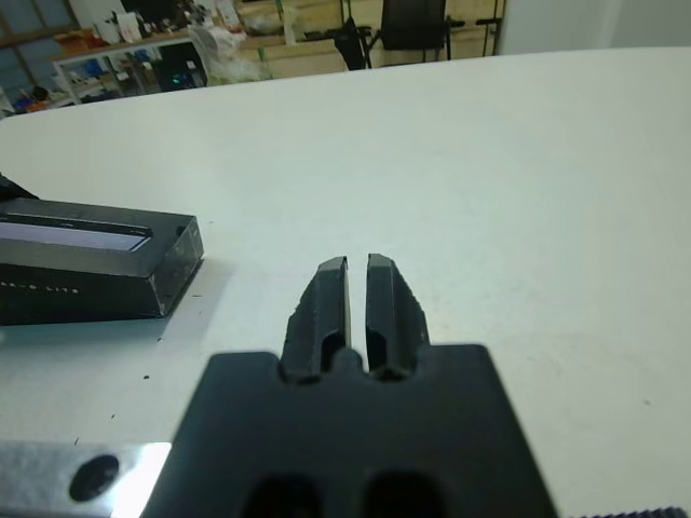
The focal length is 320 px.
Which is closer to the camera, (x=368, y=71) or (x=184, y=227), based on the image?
(x=184, y=227)

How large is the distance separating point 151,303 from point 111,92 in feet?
15.40

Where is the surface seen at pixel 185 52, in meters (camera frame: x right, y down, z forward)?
(-1.711, -2.244, 3.160)

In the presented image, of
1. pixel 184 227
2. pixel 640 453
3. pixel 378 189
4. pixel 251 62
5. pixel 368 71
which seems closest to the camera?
pixel 640 453

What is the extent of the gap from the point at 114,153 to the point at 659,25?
2041 millimetres

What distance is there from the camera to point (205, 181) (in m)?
0.28

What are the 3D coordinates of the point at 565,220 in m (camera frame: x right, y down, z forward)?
(0.122, -0.033, 0.188)

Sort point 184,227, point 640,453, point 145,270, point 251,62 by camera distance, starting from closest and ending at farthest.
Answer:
point 640,453 < point 145,270 < point 184,227 < point 251,62

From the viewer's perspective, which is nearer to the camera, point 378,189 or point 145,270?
point 145,270

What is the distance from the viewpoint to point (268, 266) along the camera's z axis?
0.18 m

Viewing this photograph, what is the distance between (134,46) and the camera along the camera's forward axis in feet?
8.99

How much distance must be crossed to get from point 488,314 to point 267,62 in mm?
2892

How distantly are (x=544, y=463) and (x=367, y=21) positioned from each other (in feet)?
9.62

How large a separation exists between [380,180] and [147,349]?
0.617 ft

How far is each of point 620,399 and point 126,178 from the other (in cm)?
39.6

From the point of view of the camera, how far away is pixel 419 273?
0.17m

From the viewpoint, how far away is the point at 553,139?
0.28 meters

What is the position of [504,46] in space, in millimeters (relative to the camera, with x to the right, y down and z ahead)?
(986, -1533, 2113)

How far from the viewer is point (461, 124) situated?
1.063 ft

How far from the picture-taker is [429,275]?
0.17 metres

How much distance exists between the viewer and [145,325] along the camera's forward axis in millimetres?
159

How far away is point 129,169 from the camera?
1.072ft
